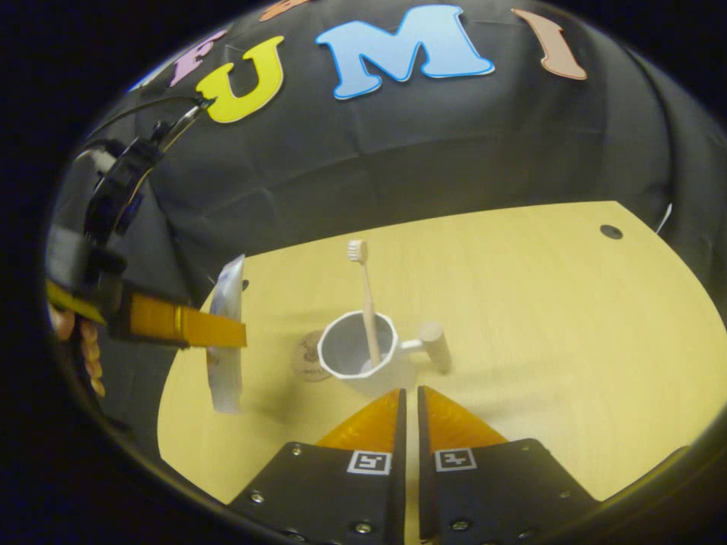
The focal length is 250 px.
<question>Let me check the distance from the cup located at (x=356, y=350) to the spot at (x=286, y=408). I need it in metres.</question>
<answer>approximately 0.14 m</answer>
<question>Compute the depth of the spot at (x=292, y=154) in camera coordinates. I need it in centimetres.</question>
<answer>approximately 53 cm</answer>
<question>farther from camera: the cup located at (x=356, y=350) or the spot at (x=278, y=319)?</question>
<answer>the spot at (x=278, y=319)</answer>
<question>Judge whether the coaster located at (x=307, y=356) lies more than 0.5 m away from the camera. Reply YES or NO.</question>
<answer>NO</answer>
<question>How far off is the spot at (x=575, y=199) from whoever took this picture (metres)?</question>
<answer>approximately 0.42 m</answer>
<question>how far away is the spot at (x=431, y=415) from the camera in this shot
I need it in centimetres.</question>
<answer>approximately 10 cm</answer>
